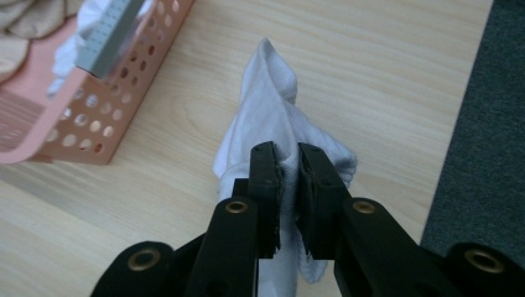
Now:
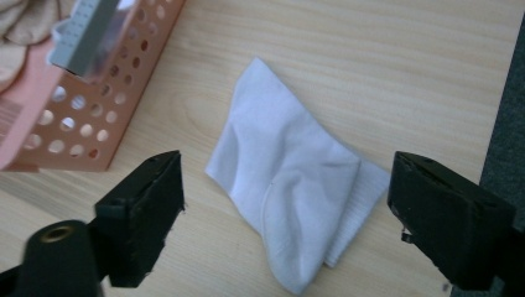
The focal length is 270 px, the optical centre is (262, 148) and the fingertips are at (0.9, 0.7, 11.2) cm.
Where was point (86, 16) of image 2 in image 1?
[109, 26]
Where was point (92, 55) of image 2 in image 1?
[110, 60]
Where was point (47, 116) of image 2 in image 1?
[66, 113]
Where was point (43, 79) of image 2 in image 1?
[67, 80]
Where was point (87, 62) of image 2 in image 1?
[106, 67]
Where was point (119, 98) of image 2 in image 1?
[125, 97]
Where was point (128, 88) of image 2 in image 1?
[133, 89]
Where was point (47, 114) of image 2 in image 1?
[67, 111]
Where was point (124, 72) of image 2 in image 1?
[132, 74]
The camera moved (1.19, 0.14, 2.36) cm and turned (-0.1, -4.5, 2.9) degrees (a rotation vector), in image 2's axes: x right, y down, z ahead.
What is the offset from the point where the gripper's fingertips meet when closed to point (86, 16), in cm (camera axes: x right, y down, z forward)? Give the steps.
Same point in image 1: (109, 26)
Lens distortion: small
With the camera's turn undone = (109, 26) rotated by (0.1, 4.5, -2.9) degrees = (130, 37)
Disparity in x = 130 - 86 = 44 px
Pixels from centre = 130 - 262 = -132 px
Depth = (focal length * move right - pixels from centre * move ahead) / disparity = (270 * 1.19 - (-132) * 2.36) / 44 = (321.3 - (-311.52)) / 44 = 632.82 / 44 = 14.4 cm
Right of the camera = (x - centre x) * depth / focal length = (86 - 262) * 14.4 / 270 = -9.4 cm
Down from the camera = (y - centre y) * depth / focal length = (16 - 148) * 14.4 / 270 = -7.0 cm
From the fingertips = (right, down, depth) - fingertips = (-9.4, -7.0, 14.4) - (0.9, 0.7, 11.2) = (-10.3, -7.7, 3.2) cm
Between the fingers? no
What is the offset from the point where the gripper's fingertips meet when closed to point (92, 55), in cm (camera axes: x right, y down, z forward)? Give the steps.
Same point in image 1: (110, 60)
Lens distortion: small
With the camera's turn undone = (110, 60) rotated by (0.1, 4.5, -2.9) degrees = (133, 70)
Disparity in x = 133 - 92 = 41 px
Pixels from centre = 133 - 262 = -129 px
Depth = (focal length * move right - pixels from centre * move ahead) / disparity = (270 * 1.19 - (-129) * 2.36) / 41 = (321.3 - (-304.44)) / 41 = 625.74 / 41 = 15.3 cm
Right of the camera = (x - centre x) * depth / focal length = (92 - 262) * 15.3 / 270 = -9.6 cm
Down from the camera = (y - centre y) * depth / focal length = (55 - 148) * 15.3 / 270 = -5.3 cm
From the fingertips = (right, down, depth) - fingertips = (-9.6, -5.3, 15.3) - (0.9, 0.7, 11.2) = (-10.5, -6.0, 4.1) cm
Between the fingers? no
